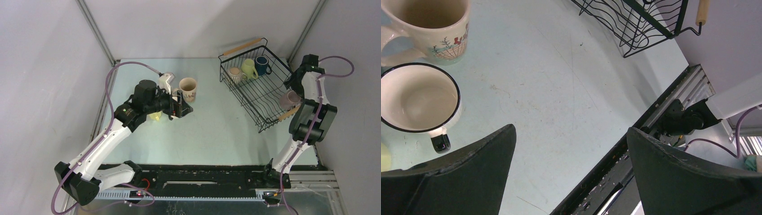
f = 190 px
### How far apart are the fingertips and the black-rimmed white cup at 419,98? [m]
about 0.297 m

